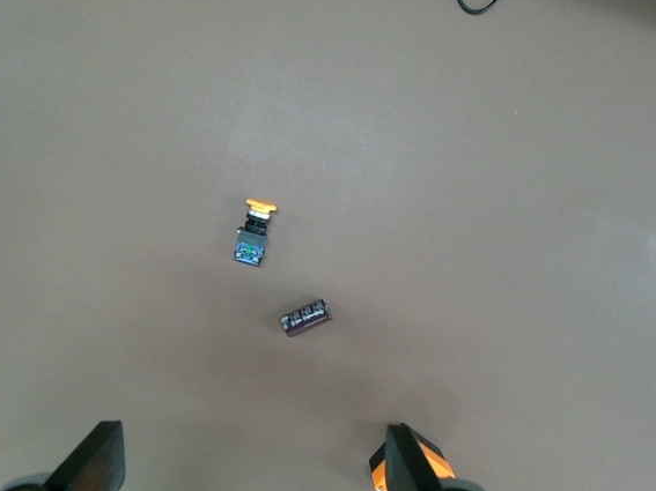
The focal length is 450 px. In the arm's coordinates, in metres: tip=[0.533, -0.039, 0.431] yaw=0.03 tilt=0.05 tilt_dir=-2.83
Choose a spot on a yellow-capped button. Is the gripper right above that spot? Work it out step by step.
Yellow-capped button: at (252, 236)
Where the gripper would land: (293, 276)
Offset right in the image ≈ -0.049 m
Offset up in the image ≈ 0.054 m
Image right, in the arm's axes = (cos(yaw), sin(yaw)) = (cos(0.03), sin(0.03)) = (1.000, 0.030)
Image up, in the arm's axes = (-sin(yaw), cos(yaw)) = (-0.030, 1.000)
Move = offset right × image right + offset up × image up = -0.049 × (1.000, 0.030) + 0.054 × (-0.030, 1.000) = (-0.051, 0.053) m
Target = tip + move = (0.533, -0.039) + (-0.051, 0.053) = (0.482, 0.014) m
Distance to move = √((-0.051)² + 0.053²) = 0.074 m
Lined up (within 0.02 m)? 0.074 ≥ 0.02, so no
